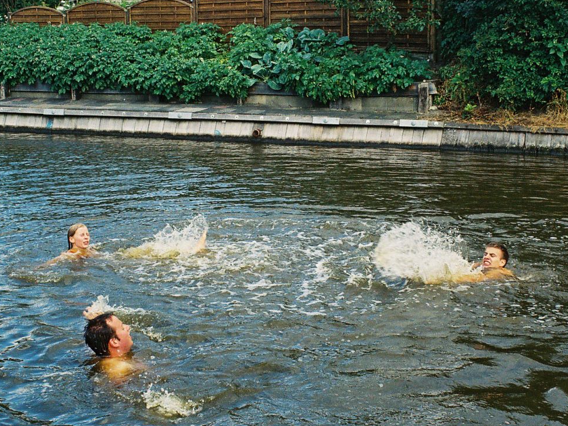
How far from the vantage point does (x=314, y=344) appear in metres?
7.06

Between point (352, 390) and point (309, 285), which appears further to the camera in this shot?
point (309, 285)

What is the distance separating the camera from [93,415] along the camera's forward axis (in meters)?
5.91

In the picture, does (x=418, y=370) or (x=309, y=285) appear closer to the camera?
(x=418, y=370)

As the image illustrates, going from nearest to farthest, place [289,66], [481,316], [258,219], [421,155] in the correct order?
1. [481,316]
2. [258,219]
3. [421,155]
4. [289,66]

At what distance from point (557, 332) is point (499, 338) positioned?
58 centimetres

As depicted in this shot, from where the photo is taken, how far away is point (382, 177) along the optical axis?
47.6 feet

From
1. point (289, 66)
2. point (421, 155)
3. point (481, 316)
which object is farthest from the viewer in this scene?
point (289, 66)

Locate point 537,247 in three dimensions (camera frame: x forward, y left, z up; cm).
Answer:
(988, -322, -43)

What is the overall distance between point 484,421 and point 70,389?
327 centimetres

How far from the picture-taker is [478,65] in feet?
60.5

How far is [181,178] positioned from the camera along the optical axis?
48.0 ft

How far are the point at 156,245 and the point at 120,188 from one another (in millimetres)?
4080

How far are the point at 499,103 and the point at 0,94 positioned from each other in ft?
51.5

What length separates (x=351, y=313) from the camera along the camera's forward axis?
7.82 metres

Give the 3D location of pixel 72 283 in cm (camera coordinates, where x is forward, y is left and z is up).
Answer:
(889, 242, -81)

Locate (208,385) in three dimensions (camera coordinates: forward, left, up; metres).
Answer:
(6.33, 0.62, -1.40)

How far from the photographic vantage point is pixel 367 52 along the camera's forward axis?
66.0ft

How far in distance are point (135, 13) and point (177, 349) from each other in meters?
18.9

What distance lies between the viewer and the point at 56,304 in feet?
27.1

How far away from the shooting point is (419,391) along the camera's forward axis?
20.1 ft

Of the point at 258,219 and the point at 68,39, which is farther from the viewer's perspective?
the point at 68,39

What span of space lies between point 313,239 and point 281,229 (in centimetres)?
66
